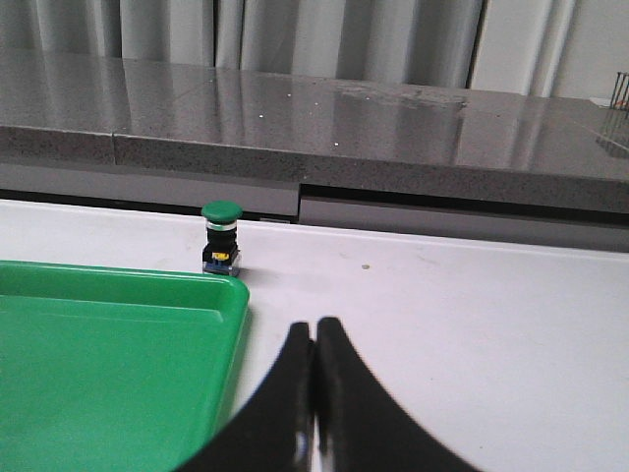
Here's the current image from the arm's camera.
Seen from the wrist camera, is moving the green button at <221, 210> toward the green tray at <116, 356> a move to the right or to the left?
Left

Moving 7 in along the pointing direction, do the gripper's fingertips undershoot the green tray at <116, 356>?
Yep

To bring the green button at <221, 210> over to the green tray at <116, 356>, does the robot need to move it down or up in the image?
Down

